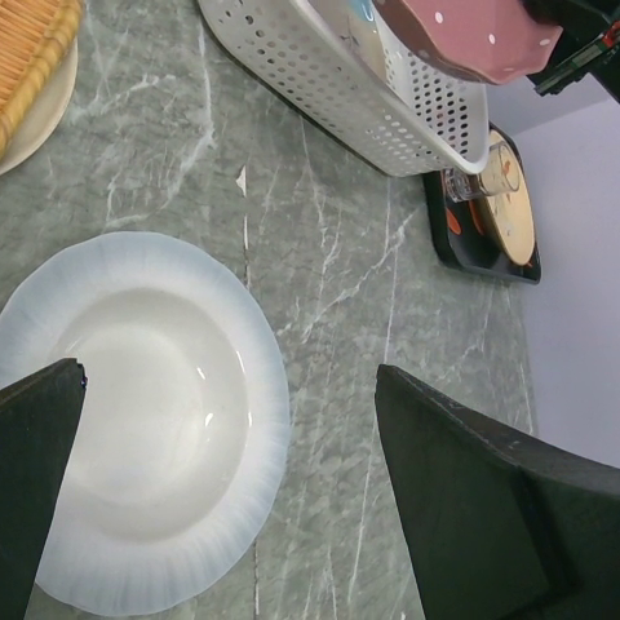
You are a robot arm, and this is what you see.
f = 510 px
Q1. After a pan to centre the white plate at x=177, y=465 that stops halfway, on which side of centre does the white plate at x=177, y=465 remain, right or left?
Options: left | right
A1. left

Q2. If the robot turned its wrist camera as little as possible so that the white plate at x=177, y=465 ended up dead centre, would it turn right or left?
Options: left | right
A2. left

